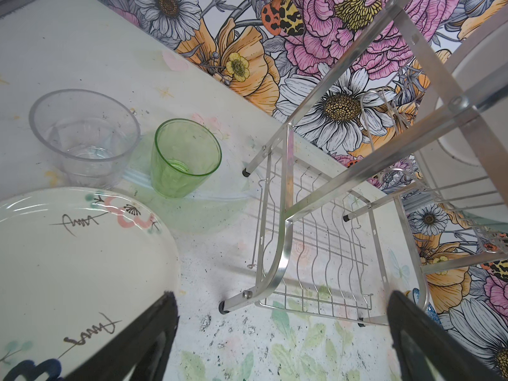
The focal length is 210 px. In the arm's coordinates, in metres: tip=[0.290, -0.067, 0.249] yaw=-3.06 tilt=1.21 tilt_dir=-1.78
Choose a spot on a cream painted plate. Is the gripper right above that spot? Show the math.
Cream painted plate: pixel (83, 264)
Where the gripper would land: (157, 338)
Gap right in the image: about -0.095 m
Gap up in the image: about 0.061 m
Image right, in the arm's axes = (cos(yaw), sin(yaw)) = (cos(-3.06), sin(-3.06)) = (-0.997, -0.082)
Image up, in the arm's axes = (-sin(yaw), cos(yaw)) = (0.082, -0.997)
Move = gap right * image right + gap up * image up = -0.095 * (-0.997, -0.082) + 0.061 * (0.082, -0.997) = (0.100, -0.053) m
New position = tip + move = (0.290, -0.067) + (0.100, -0.053) = (0.390, -0.120) m
Distance to move = sqrt(0.100^2 + (-0.053)^2) = 0.113 m
Lined up (within 0.02 m)? 0.113 >= 0.02, so no
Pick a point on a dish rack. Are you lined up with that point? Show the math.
Dish rack: pixel (313, 195)
Where the gripper would land: (157, 338)
Gap right in the image: about 0.068 m
Gap up in the image: about 0.104 m
Image right, in the arm's axes = (cos(yaw), sin(yaw)) = (cos(-3.06), sin(-3.06)) = (-0.997, -0.082)
Image up, in the arm's axes = (-sin(yaw), cos(yaw)) = (0.082, -0.997)
Move = gap right * image right + gap up * image up = 0.068 * (-0.997, -0.082) + 0.104 * (0.082, -0.997) = (-0.059, -0.109) m
New position = tip + move = (0.290, -0.067) + (-0.059, -0.109) = (0.231, -0.176) m
Distance to move = sqrt((-0.059)^2 + (-0.109)^2) = 0.124 m
Lined up (within 0.02 m)? 0.124 >= 0.02, so no
